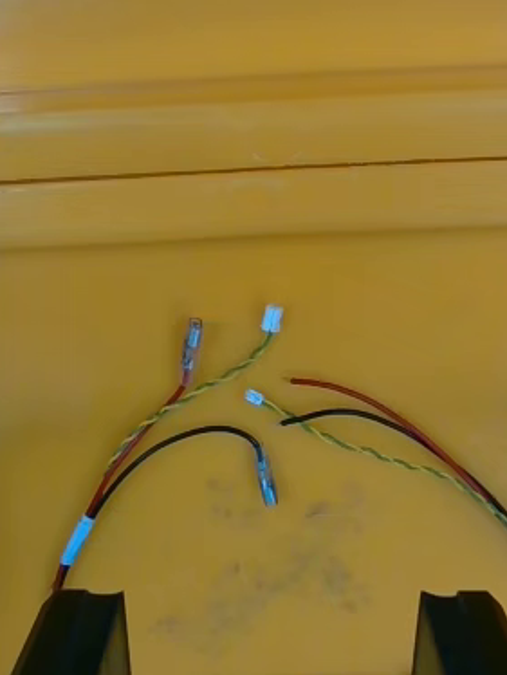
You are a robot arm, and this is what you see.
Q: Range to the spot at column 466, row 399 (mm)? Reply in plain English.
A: The distance between the lens and the spot at column 466, row 399 is 243 mm.
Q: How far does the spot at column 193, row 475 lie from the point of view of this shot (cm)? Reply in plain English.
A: The spot at column 193, row 475 appears at a camera distance of 25.9 cm.
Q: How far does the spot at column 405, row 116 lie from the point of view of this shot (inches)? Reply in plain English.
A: The distance between the lens and the spot at column 405, row 116 is 6.0 in.
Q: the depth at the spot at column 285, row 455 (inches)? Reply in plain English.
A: From the viewpoint of this photo, the spot at column 285, row 455 is 10.0 in away.
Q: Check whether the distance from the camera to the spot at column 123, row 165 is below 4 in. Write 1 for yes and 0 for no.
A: 0
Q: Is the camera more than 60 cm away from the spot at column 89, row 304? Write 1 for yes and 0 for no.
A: 0
